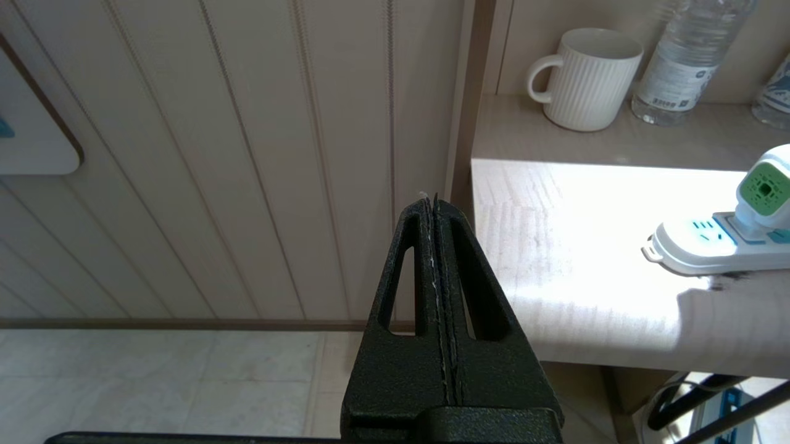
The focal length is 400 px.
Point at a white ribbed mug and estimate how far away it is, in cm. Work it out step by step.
Location: (596, 59)
Edges: (558, 124), (600, 29)
Size in the image = sqrt((600 - 558)**2 + (124 - 29)**2) = 104 px
True size ~ 12.3 cm
Distance from the camera = focal length * true size / size in the image = 400 * 12.3 / 104 = 47.3 cm
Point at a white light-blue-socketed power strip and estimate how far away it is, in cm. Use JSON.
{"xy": [736, 241], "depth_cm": 34.3}
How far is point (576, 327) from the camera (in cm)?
33.9
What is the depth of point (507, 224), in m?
0.395
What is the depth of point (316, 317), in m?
1.066
